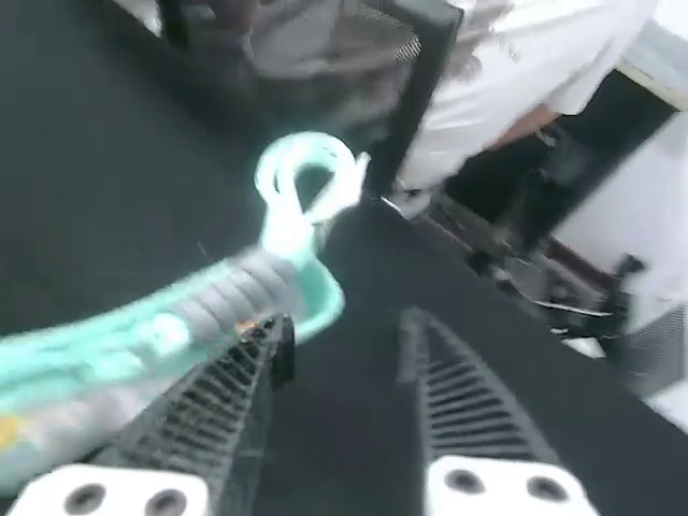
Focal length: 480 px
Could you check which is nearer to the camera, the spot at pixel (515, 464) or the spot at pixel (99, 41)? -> spot at pixel (515, 464)
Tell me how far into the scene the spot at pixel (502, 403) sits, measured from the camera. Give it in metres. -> 0.092
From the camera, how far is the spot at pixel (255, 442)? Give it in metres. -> 0.104
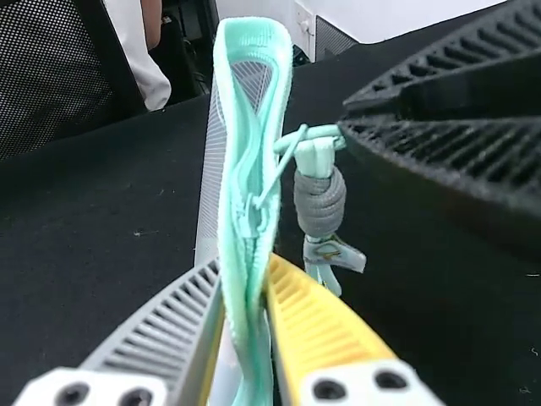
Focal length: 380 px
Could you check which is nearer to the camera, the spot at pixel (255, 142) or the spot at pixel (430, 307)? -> spot at pixel (255, 142)
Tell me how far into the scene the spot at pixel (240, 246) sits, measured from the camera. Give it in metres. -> 0.117
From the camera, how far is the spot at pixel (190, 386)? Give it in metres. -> 0.089
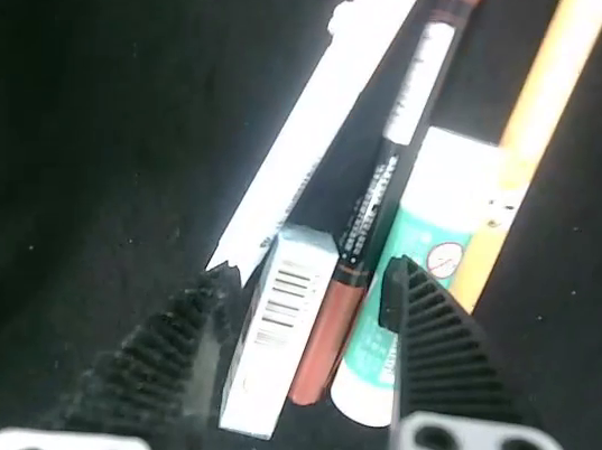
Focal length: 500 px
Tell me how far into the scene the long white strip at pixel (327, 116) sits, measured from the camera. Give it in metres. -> 0.128
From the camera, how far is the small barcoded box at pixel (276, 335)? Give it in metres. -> 0.138
